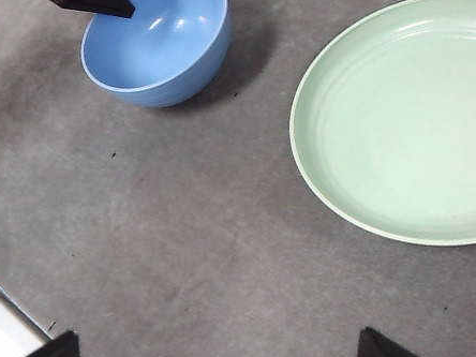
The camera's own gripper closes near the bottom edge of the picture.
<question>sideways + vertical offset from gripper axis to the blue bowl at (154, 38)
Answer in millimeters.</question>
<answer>left 61 mm, up 75 mm</answer>
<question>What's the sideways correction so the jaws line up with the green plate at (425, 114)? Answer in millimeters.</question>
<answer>right 150 mm</answer>
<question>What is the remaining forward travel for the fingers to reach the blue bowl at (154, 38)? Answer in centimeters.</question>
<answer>39.8 cm</answer>
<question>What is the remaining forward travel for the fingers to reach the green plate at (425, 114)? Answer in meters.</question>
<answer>0.256 m</answer>
